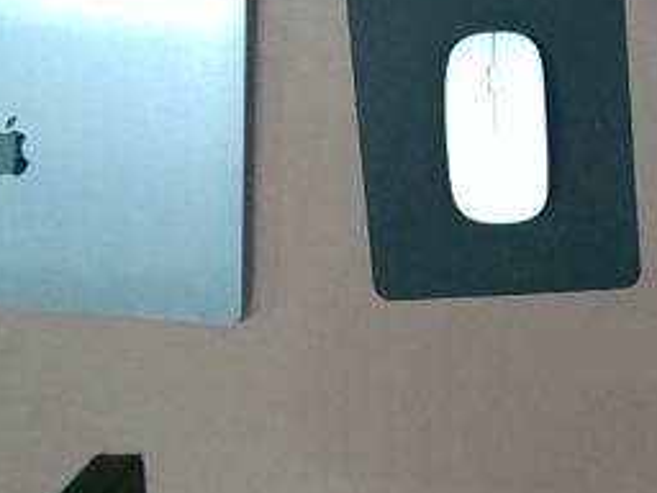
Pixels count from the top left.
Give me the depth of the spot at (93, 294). 66.6cm
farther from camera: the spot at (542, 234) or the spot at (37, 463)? the spot at (37, 463)
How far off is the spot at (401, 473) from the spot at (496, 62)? 27.0cm
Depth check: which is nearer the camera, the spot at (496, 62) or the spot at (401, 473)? the spot at (496, 62)
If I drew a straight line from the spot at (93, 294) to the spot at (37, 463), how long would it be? 12.7cm
